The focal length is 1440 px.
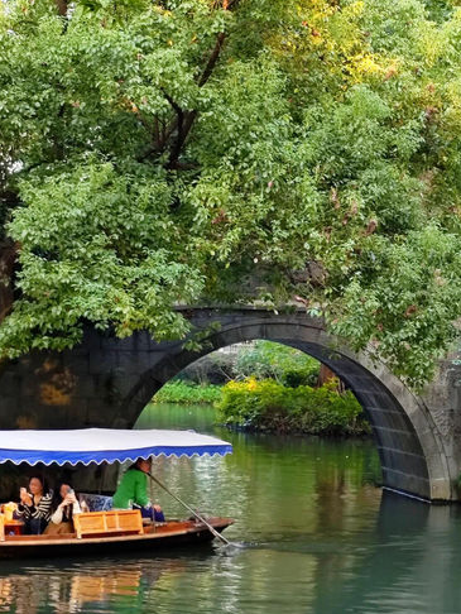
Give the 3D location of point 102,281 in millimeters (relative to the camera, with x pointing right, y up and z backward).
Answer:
(-1335, 271, -15083)

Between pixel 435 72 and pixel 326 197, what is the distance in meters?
4.02

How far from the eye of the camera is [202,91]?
15317mm

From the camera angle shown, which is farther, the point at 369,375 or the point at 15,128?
the point at 369,375

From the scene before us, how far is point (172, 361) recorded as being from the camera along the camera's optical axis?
19.5m

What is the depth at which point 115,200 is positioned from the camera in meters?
15.3

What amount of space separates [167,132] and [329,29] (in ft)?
7.16

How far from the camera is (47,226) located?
15.0m

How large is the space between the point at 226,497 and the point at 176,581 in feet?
23.6

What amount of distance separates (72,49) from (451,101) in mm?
5647

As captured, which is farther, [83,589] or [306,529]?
[306,529]

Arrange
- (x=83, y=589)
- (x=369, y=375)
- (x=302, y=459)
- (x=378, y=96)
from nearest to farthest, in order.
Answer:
(x=83, y=589)
(x=378, y=96)
(x=369, y=375)
(x=302, y=459)

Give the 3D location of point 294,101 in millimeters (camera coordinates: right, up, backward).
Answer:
(743, 2368, -16622)

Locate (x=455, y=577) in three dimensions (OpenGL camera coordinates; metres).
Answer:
(2.30, -2.77, -14.68)

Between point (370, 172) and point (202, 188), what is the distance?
1.98 metres

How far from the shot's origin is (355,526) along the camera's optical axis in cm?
1841

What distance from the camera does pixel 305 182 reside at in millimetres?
15294

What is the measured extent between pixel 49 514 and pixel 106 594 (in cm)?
260

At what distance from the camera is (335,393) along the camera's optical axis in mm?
33344

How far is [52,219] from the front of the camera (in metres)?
14.9

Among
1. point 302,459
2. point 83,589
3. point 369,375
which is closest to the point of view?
point 83,589

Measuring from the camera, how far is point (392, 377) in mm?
19759

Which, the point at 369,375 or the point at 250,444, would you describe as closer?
the point at 369,375
